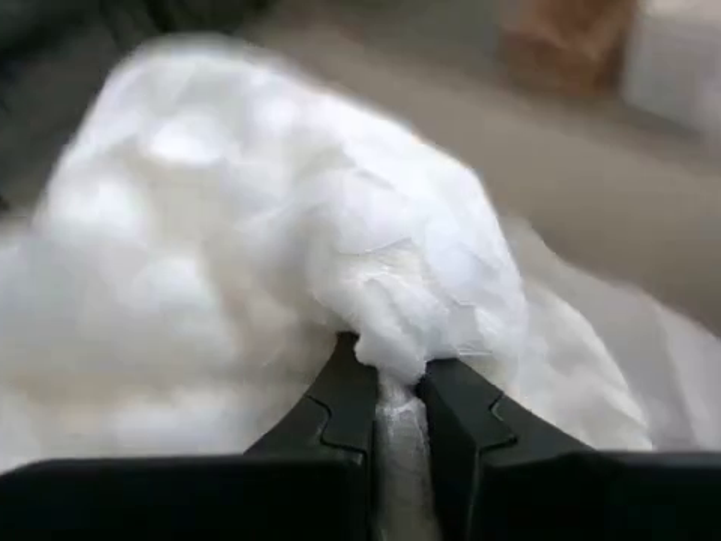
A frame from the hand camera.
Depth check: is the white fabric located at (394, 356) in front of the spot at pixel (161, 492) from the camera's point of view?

no

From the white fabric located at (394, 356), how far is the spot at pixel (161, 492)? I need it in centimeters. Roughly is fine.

6 cm

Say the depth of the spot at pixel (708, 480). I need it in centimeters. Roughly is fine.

4 cm

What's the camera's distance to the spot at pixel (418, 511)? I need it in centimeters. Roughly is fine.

8 cm

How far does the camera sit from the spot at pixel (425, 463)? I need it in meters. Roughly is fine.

0.08 m

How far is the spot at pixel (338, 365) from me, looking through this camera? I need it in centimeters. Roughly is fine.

9 cm

